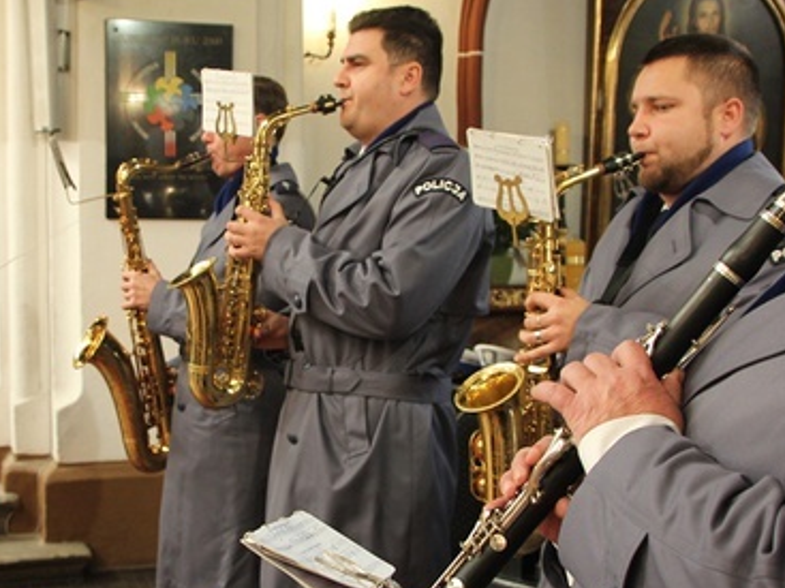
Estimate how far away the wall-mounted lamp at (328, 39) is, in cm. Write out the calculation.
Edge pixels: (336, 13), (304, 60)
Real span ~ 29.9 cm
Span in the image = sqrt((336 - 304)**2 + (60 - 13)**2) = 57 px
Focal length ~ 1160 px
Distance from the camera = focal length * real span / span in the image = 1160 * 29.9 / 57 = 608.5 cm
